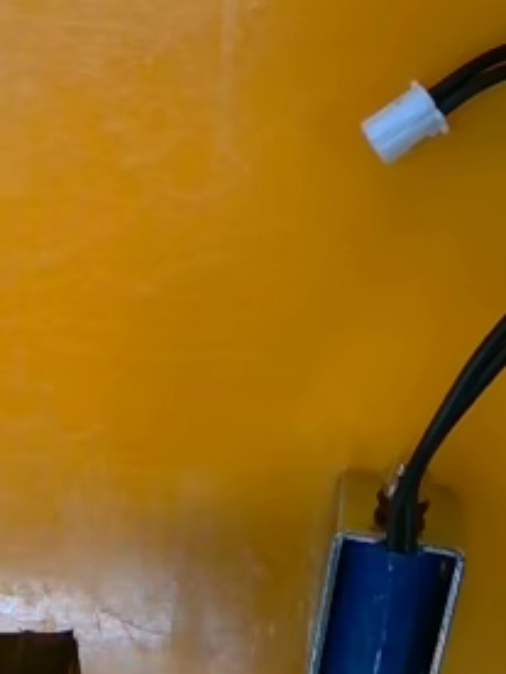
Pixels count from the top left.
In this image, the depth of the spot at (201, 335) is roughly 0.12 m.
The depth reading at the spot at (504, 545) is 0.13 m.
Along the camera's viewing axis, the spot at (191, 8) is 0.11 m out.
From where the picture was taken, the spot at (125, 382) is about 0.12 m away.
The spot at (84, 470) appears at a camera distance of 0.13 m.
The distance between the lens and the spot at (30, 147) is 0.11 m.
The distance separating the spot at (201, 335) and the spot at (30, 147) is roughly 0.03 m.
